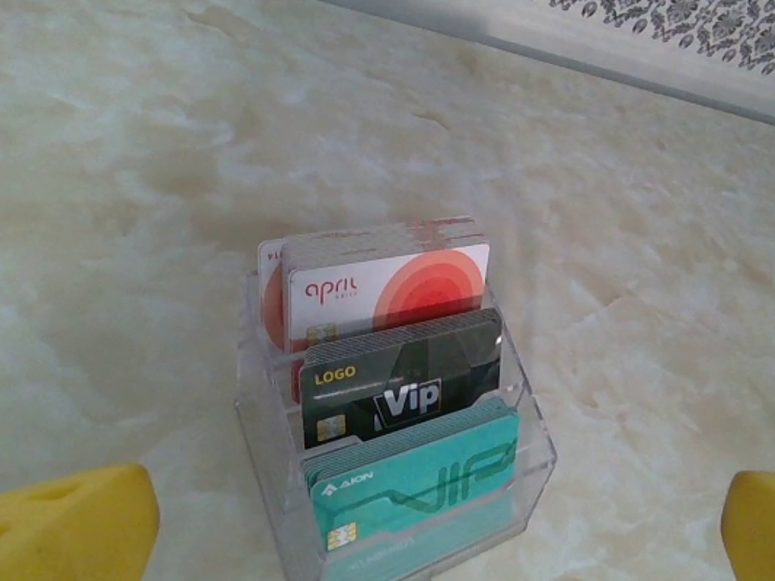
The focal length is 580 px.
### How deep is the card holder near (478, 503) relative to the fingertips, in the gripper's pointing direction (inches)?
3.8

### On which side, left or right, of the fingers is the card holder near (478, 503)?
right

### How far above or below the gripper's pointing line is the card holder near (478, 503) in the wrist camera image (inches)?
4.1 down

